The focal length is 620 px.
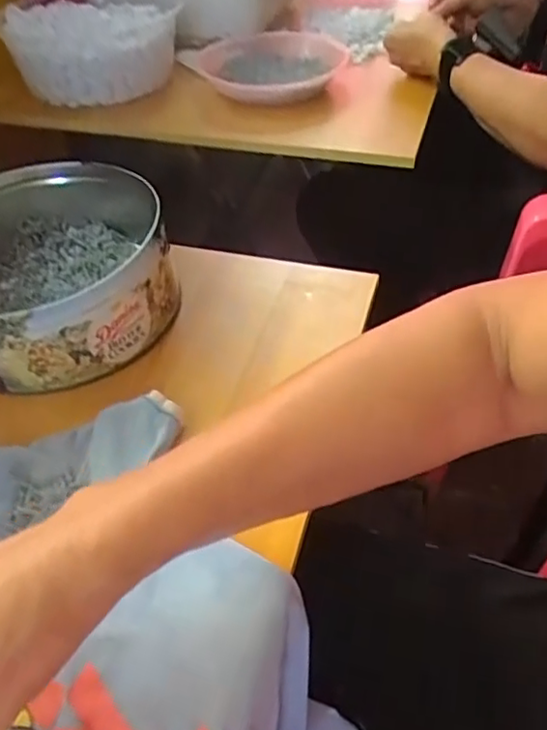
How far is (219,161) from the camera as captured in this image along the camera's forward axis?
2.834 feet

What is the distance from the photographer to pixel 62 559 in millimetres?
237

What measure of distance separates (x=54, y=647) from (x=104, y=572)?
0.031 metres

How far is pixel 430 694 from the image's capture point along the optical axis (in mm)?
403

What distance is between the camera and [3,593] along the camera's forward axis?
22.9 centimetres

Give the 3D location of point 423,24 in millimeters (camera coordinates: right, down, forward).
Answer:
(197, -447, 804)

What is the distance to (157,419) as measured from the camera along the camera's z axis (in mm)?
389

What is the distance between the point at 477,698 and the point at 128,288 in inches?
13.73

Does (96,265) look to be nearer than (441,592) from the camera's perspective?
No

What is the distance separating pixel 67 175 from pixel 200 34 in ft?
1.916

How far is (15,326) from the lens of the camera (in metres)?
0.382

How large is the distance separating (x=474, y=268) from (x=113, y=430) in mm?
656

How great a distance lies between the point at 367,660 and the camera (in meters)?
0.414

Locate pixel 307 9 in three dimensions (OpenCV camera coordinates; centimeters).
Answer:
(6.3, -65.2, 112.3)

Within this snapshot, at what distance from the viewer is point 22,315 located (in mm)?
378

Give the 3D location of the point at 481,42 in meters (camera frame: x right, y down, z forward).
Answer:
(0.242, -0.375, 0.711)

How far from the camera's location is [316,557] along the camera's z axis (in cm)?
41.2

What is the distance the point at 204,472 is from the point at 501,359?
0.147 m

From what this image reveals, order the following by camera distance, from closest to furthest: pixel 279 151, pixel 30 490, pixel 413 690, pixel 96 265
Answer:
pixel 30 490, pixel 413 690, pixel 96 265, pixel 279 151

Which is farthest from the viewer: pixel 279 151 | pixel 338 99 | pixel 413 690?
pixel 338 99

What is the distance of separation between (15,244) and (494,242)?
0.590 meters

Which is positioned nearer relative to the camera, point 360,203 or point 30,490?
point 30,490

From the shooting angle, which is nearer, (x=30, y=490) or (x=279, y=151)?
(x=30, y=490)
